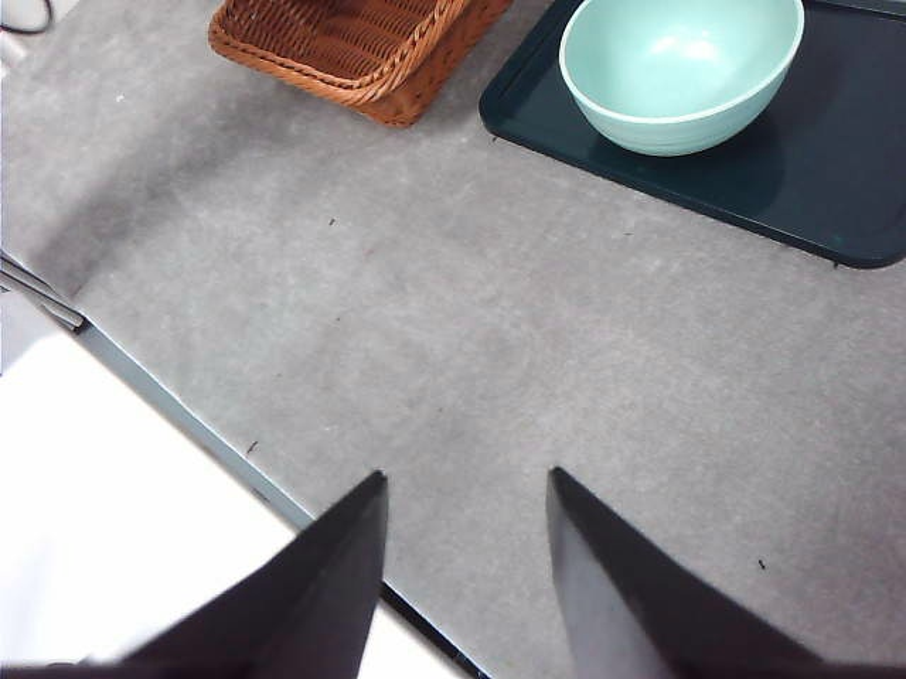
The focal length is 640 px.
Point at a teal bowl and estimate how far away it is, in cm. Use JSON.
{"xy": [668, 77], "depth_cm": 38.6}
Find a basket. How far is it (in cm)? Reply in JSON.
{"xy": [365, 55], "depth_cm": 48.3}
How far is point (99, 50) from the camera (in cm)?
63.2
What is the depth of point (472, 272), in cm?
38.0
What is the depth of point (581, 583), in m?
0.096
